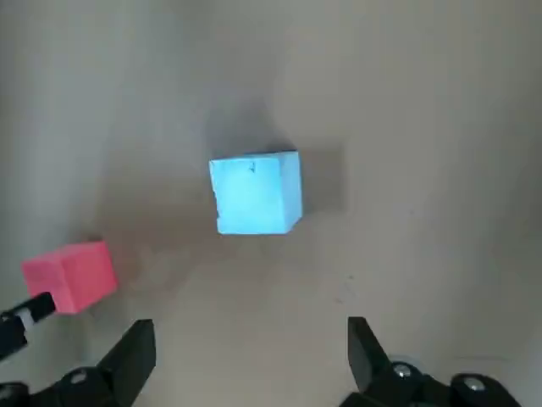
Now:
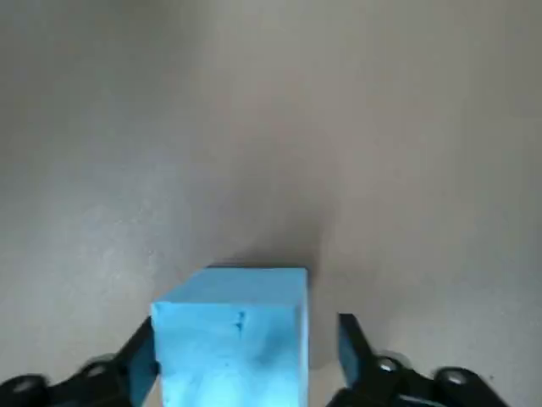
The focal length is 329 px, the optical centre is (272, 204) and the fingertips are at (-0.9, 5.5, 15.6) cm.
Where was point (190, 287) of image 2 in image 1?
[230, 158]
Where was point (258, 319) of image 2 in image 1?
[261, 166]
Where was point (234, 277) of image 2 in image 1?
[254, 156]
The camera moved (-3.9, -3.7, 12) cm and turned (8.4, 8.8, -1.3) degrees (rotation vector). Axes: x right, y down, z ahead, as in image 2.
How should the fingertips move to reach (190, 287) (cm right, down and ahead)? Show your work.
Match in image 1: (230, 158)
Lens distortion: small
With the camera's turn undone = (230, 158) rotated by (-8.4, -8.8, 1.3) degrees = (178, 204)
Disparity in y = 204 - 287 = -83 px
Pixels from centre = 204 - 204 = 0 px
Depth = (focal length * move down - pixels from centre * move ahead) / disparity = (329 * (-3.7) - 0 * 12) / (-83) = (-1217.3 - 0) / (-83) = -1217.3 / (-83) = 14.7 cm
Right of the camera = (x - centre x) * depth / focal length = (190 - 272) * 14.7 / 329 = -3.7 cm
Down from the camera = (y - centre y) * depth / focal length = (287 - 204) * 14.7 / 329 = 3.7 cm
From the fingertips = (right, down, depth) - fingertips = (-3.7, 3.7, 14.7) - (-0.9, 5.5, 15.6) = (-2.8, -1.8, -0.9) cm
Between the fingers? no
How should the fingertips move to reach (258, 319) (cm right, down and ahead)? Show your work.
Match in image 1: (261, 166)
Lens distortion: small
With the camera's turn undone = (261, 166) rotated by (-8.4, -8.8, 1.3) degrees = (210, 213)
Disparity in y = 213 - 319 = -106 px
Pixels from centre = 213 - 204 = 9 px
Depth = (focal length * move down - pixels from centre * move ahead) / disparity = (329 * (-3.7) - 9 * 12) / (-106) = (-1217.3 - 108) / (-106) = -1325.3 / (-106) = 12.5 cm
Right of the camera = (x - centre x) * depth / focal length = (258 - 272) * 12.5 / 329 = -0.5 cm
Down from the camera = (y - centre y) * depth / focal length = (319 - 204) * 12.5 / 329 = 4.4 cm
From the fingertips = (right, down, depth) - fingertips = (-0.5, 4.4, 12.5) - (-0.9, 5.5, 15.6) = (0.4, -1.1, -3.1) cm
Between the fingers? maybe
